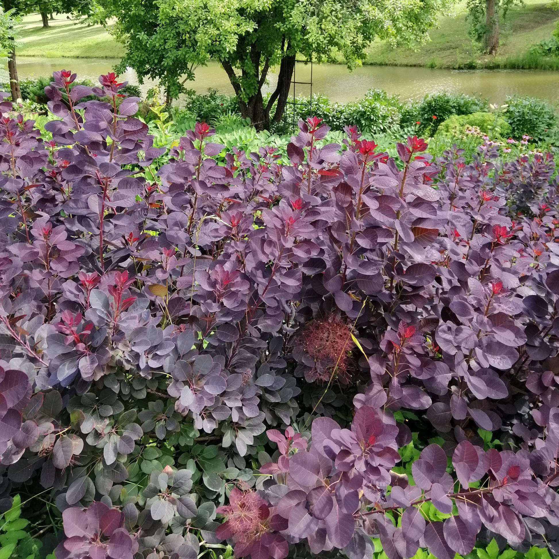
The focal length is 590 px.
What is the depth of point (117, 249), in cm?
103.8
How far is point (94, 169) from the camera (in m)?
1.016
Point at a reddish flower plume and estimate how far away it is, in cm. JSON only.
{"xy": [328, 348], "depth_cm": 99.7}
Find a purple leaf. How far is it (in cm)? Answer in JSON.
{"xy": [339, 527], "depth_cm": 92.1}
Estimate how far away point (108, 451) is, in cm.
95.3
